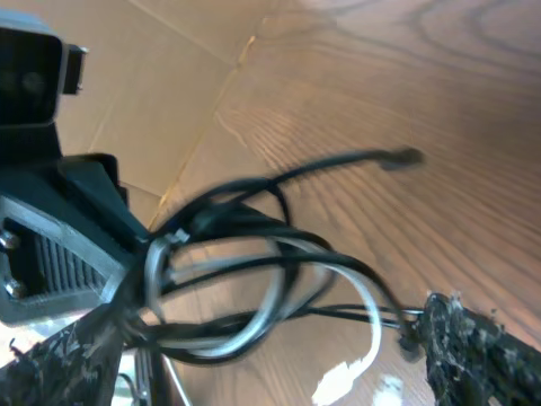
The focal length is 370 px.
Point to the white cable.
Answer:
(366,299)

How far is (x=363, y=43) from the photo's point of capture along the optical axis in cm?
49.4

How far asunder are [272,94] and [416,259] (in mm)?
448

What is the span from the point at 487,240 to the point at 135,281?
25.3 cm

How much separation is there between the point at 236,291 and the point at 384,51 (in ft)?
1.223

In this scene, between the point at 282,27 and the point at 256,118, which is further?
the point at 282,27

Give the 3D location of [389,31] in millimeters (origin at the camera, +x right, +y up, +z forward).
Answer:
(149, 215, 458)

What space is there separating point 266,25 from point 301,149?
46.0cm

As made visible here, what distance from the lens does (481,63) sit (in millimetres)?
332

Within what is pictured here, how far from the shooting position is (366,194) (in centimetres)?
38.7

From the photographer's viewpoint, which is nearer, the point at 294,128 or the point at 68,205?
the point at 68,205

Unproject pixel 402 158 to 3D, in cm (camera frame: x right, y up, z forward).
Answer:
(13.1, 4.4, 36.5)

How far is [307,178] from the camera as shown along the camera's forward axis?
48.4 centimetres

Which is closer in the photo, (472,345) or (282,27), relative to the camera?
(472,345)

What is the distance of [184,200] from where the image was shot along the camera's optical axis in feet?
2.747

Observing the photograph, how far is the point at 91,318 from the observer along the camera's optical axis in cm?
7.8

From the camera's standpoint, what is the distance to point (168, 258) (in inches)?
5.05

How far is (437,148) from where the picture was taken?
33.6 centimetres

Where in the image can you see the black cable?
[241,203]
